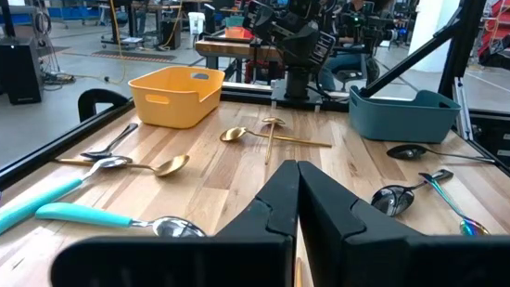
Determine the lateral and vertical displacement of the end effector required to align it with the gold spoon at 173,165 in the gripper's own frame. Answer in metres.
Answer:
Move the gripper 0.152 metres to the left and 0.151 metres down.
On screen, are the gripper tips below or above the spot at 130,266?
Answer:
The gripper tips appear above the spot at 130,266 in the image.
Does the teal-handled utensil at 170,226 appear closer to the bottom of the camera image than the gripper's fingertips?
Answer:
Yes.
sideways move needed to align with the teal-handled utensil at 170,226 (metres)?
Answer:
Approximately 0.123 metres to the left.
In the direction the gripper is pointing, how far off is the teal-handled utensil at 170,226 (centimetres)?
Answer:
17.4 centimetres more.
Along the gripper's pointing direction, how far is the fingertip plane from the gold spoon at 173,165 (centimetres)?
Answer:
28.8 centimetres ahead.
